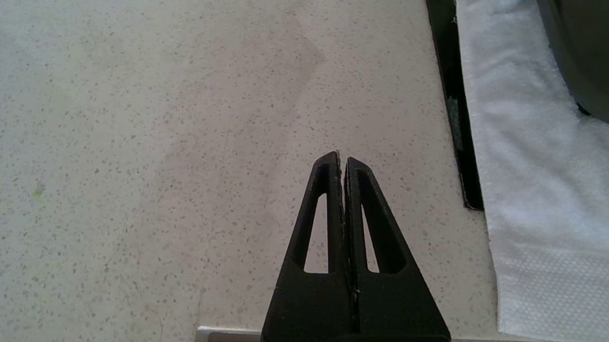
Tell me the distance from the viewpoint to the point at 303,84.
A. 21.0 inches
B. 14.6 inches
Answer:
B. 14.6 inches
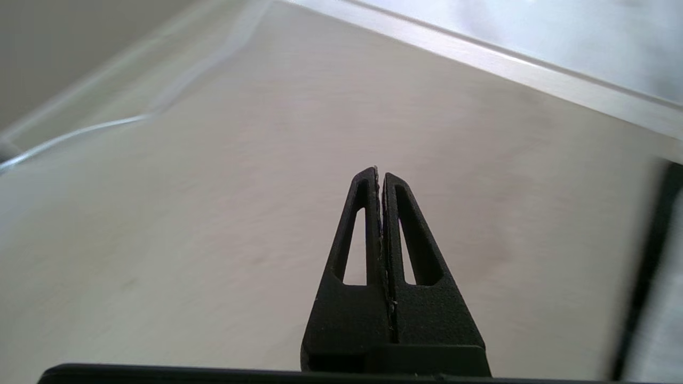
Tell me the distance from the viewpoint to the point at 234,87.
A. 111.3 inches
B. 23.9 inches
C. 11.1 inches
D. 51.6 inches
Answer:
B. 23.9 inches
